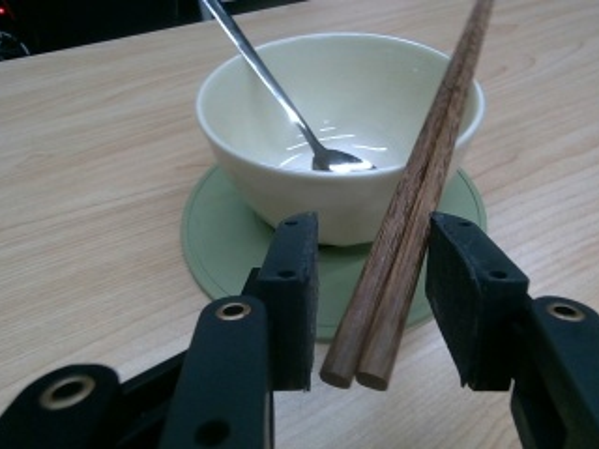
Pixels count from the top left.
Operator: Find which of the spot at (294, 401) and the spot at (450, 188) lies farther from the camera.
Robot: The spot at (450, 188).
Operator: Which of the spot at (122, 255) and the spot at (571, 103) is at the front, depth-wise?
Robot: The spot at (122, 255).
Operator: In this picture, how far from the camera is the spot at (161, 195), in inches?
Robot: Approx. 9.4 inches.
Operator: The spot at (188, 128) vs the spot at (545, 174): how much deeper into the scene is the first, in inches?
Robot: Approx. 2.3 inches.
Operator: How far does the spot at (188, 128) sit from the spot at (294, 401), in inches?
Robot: Approx. 8.0 inches.
